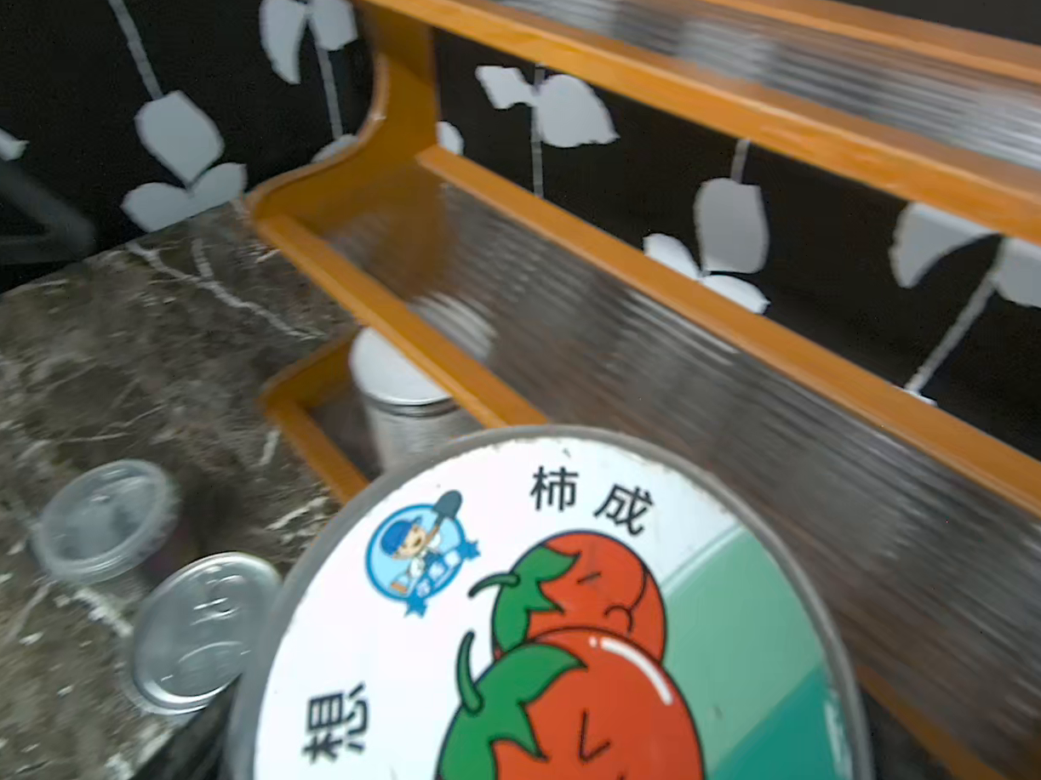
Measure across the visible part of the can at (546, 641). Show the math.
Real size ≈ 8.0 cm
Opposite edges: (262, 641), (840, 641)
Apparent size = 840 - 262 = 578 px
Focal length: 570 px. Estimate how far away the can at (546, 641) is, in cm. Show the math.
Depth = focal length × real size / apparent size = 570 × 8.0 / 578 = 7.9 cm
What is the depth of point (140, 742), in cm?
30.9
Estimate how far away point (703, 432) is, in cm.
25.7
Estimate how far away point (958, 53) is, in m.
0.179
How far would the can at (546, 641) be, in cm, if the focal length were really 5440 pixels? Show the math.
Depth = focal length × real size / apparent size = 5440 × 8.0 / 578 = 75.3 cm
